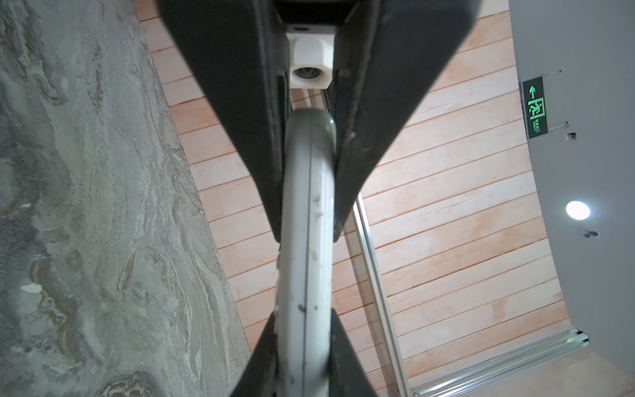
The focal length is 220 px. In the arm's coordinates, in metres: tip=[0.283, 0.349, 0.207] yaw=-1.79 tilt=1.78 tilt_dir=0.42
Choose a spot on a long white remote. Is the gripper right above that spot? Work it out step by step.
Long white remote: at (307, 206)
Spot straight below the gripper: below the image
Gap right in the image: about -0.037 m
Gap up in the image: about -0.037 m (as if seen from straight overhead; perspective puts the point's pixel above the landing spot)
Image right, in the arm's axes = (cos(yaw), sin(yaw)) = (cos(-1.79), sin(-1.79)) = (-0.217, -0.976)
Image up, in the arm's axes = (-sin(yaw), cos(yaw)) = (0.976, -0.217)
Move = gap right * image right + gap up * image up = -0.037 * (-0.217, -0.976) + (-0.037) * (0.976, -0.217) = (-0.028, 0.044) m
New position = tip + move = (0.283, 0.349) + (-0.028, 0.044) = (0.255, 0.393) m
Distance to move = sqrt((-0.028)^2 + 0.044^2) = 0.052 m
Lined up (within 0.02 m)? 0.052 >= 0.02, so no
